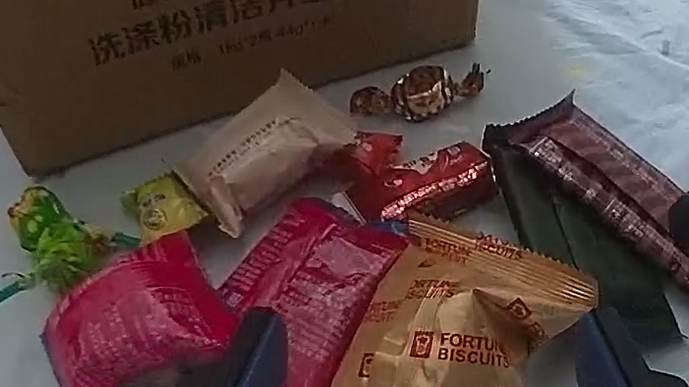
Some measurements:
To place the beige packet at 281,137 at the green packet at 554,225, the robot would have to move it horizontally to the right in the image.
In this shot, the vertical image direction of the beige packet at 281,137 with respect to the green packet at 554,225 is up.
